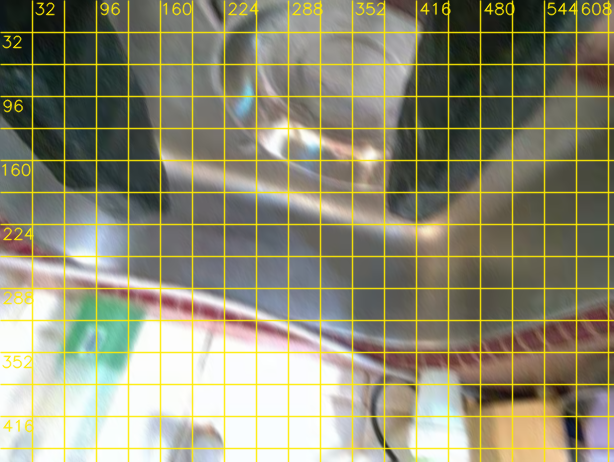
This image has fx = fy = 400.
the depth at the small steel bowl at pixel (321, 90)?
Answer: 12.8 inches
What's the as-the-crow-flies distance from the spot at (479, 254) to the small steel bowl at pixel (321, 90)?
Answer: 8.1 inches
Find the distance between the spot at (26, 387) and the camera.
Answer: 15.1 inches
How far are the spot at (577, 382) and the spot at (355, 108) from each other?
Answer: 10.4 inches
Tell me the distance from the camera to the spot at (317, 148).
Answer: 14.1 inches
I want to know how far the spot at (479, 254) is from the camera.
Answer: 14.6 inches
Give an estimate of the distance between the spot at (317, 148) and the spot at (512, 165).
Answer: 6.5 inches
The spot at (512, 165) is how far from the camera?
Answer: 13.1 inches
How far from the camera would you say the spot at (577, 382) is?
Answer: 11.0 inches
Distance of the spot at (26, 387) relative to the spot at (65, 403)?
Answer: 3.1 inches
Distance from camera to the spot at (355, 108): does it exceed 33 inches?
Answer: No
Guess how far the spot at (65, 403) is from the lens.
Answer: 13.4 inches
